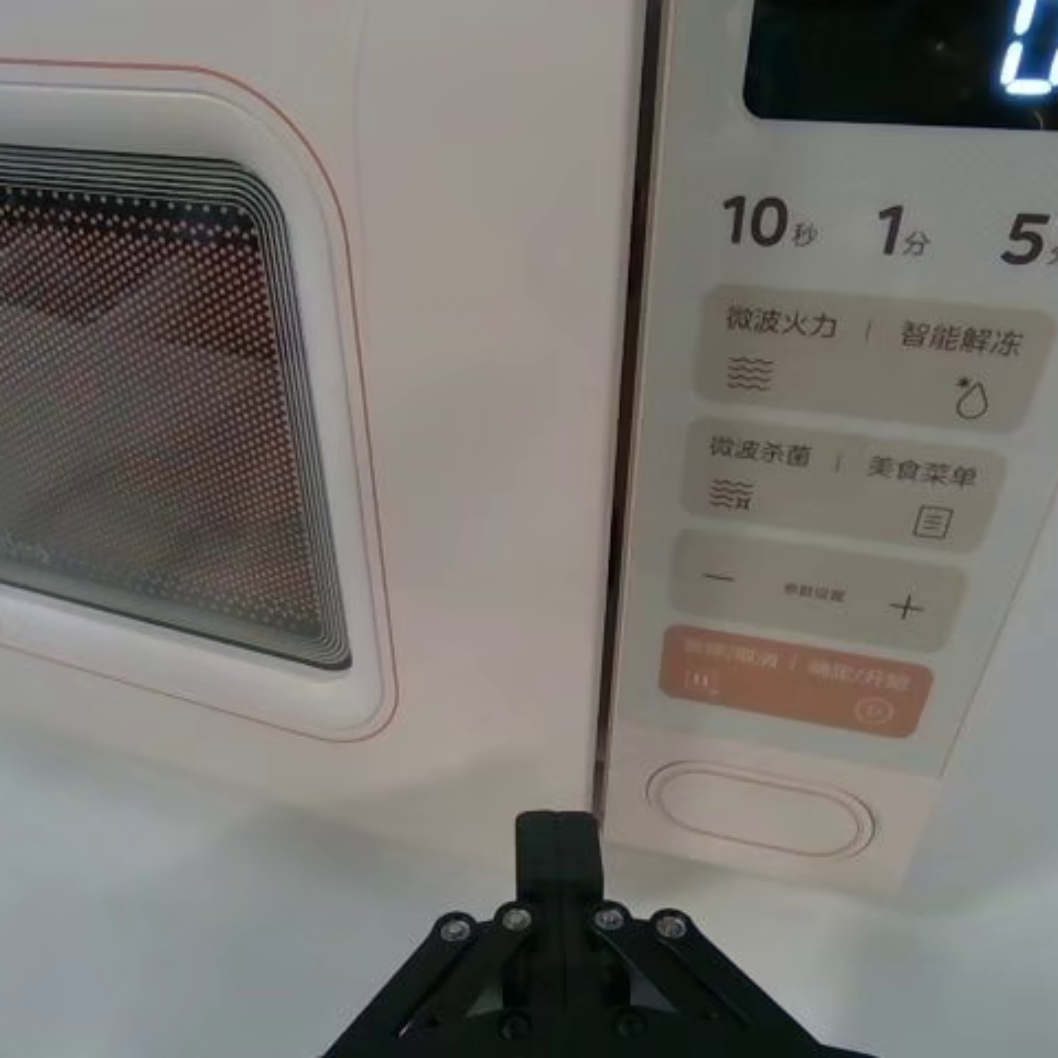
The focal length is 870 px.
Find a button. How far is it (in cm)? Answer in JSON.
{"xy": [761, 810], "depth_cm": 22.2}
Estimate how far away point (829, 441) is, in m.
0.16
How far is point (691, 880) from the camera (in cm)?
25.5
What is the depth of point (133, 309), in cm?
16.9
